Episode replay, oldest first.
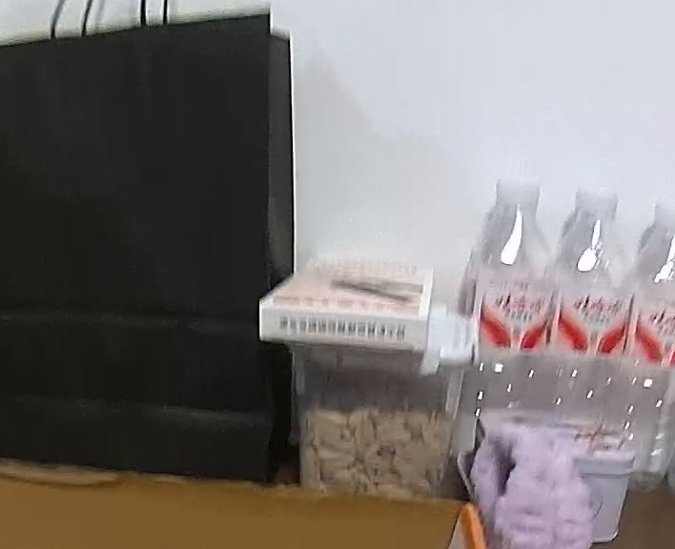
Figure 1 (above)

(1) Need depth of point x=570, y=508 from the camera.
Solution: about 35.3 cm
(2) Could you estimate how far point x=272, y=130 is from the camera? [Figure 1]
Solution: about 43.4 cm
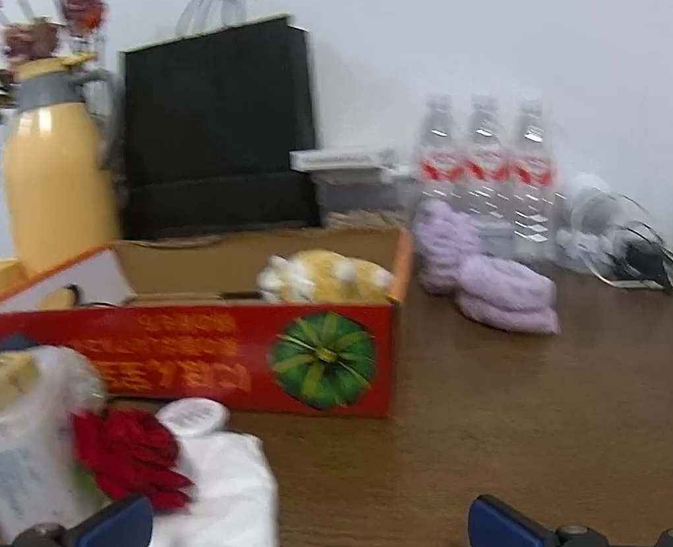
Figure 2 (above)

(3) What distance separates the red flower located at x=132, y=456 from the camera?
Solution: about 16.5 cm
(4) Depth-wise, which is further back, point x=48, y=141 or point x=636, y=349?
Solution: point x=48, y=141
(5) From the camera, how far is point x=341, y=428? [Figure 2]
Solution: about 26.5 cm
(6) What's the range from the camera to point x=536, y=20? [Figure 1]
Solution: about 52.0 cm
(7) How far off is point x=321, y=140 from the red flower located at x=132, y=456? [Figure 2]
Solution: about 58.8 cm
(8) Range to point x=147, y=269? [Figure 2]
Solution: about 51.9 cm
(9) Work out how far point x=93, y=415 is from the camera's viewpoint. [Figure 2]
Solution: about 17.5 cm
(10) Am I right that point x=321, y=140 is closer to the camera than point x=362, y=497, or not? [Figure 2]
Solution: no
